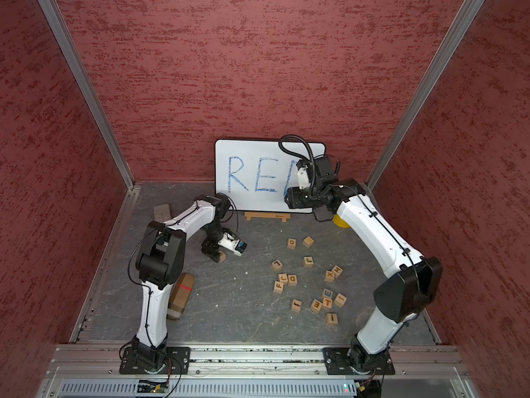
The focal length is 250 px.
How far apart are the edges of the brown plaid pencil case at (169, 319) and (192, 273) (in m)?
0.165
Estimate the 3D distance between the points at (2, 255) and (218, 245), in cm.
55.6
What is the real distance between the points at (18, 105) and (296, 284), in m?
0.973
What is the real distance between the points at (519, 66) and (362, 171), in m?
0.637
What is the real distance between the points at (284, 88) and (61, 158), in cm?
77.7
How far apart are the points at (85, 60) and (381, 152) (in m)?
1.215
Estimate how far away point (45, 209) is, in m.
0.726
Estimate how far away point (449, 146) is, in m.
0.808
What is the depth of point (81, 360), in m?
0.768
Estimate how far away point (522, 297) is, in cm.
60.0
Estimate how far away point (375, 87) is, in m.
0.908
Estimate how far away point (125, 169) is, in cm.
118.6
